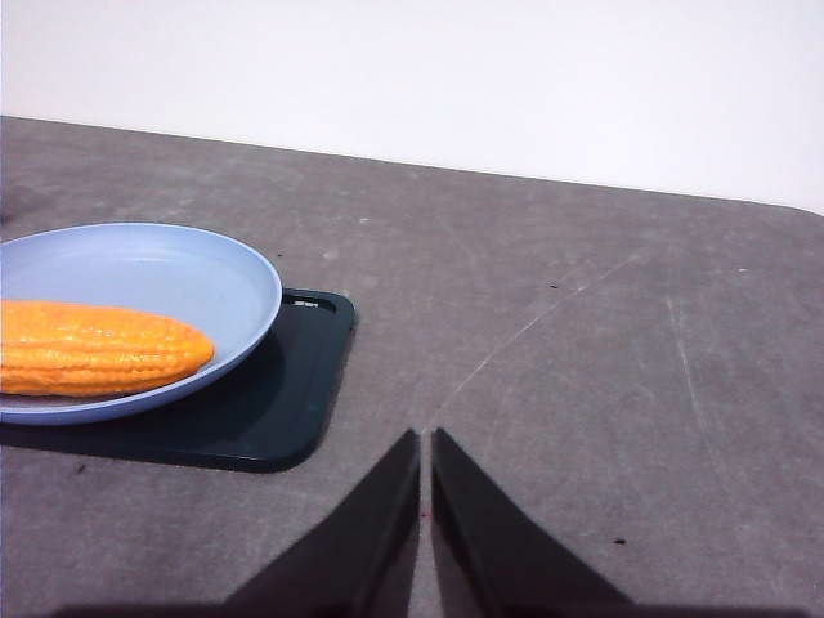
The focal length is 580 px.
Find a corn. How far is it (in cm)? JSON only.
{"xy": [61, 348], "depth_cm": 27.6}
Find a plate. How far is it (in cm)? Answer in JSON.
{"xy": [193, 276], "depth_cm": 40.4}
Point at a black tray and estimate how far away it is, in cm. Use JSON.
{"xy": [262, 419], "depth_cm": 30.4}
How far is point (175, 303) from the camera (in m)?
0.382
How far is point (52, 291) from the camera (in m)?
0.376
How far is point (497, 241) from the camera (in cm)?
54.2
